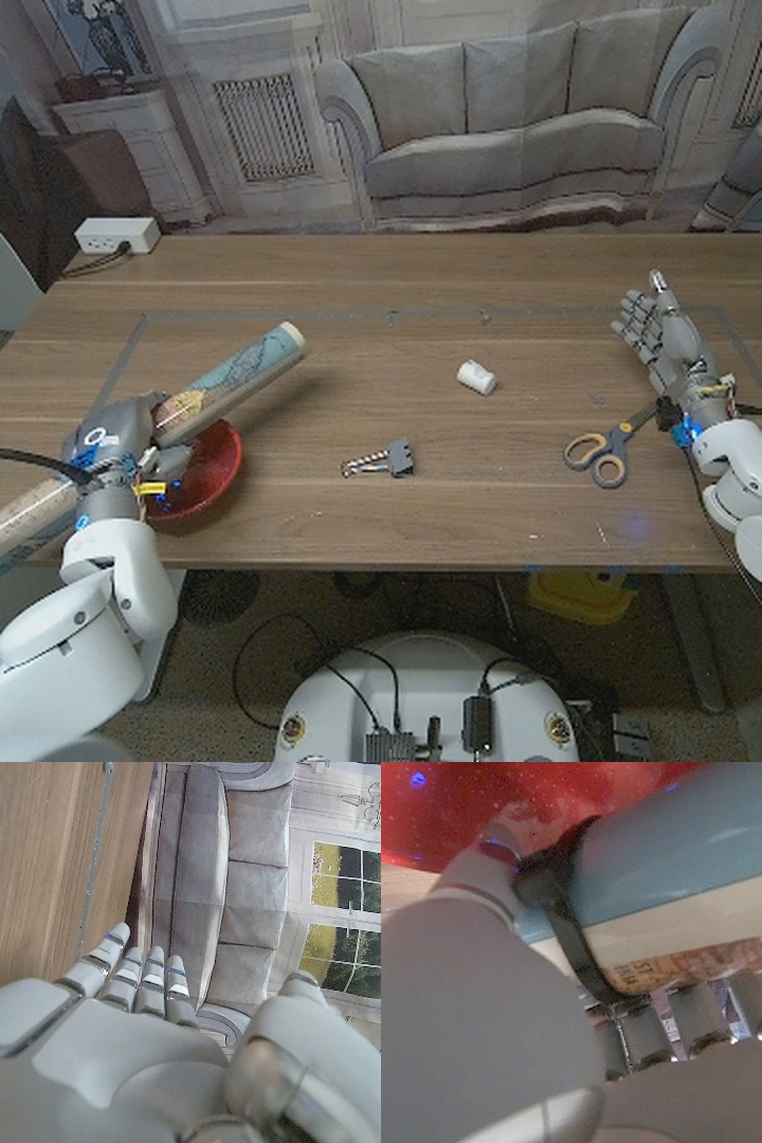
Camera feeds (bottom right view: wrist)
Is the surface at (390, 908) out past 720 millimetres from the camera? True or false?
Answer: False.
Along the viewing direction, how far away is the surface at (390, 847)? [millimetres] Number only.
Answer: 156
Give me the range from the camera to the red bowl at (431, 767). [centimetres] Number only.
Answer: 15.8
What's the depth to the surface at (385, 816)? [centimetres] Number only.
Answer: 15.1
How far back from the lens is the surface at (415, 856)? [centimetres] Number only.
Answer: 16.5
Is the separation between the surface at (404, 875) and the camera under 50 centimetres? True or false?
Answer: True.
